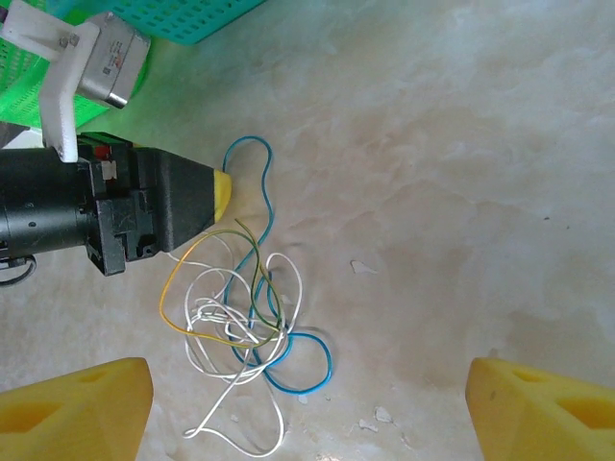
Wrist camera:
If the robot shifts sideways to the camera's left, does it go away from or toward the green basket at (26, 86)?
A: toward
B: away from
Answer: A: toward
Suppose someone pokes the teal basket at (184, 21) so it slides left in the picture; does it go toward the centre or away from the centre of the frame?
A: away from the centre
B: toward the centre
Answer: A: away from the centre
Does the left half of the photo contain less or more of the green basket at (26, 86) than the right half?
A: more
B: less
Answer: A: more
